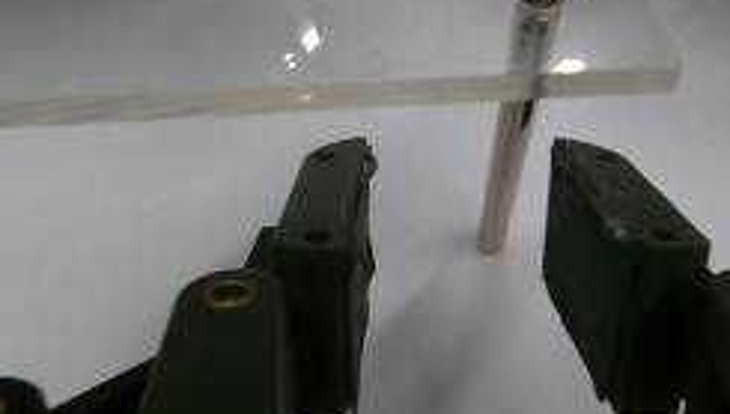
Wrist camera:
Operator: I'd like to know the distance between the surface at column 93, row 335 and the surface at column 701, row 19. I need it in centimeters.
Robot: 18.9 cm
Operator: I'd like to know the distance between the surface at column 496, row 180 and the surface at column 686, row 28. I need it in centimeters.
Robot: 11.6 cm
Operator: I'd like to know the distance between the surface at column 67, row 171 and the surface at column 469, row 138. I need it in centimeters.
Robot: 8.8 cm
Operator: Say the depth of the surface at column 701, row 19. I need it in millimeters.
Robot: 193 mm
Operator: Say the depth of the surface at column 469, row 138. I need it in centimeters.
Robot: 15.5 cm
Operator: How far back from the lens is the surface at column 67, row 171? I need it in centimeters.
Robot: 13.7 cm
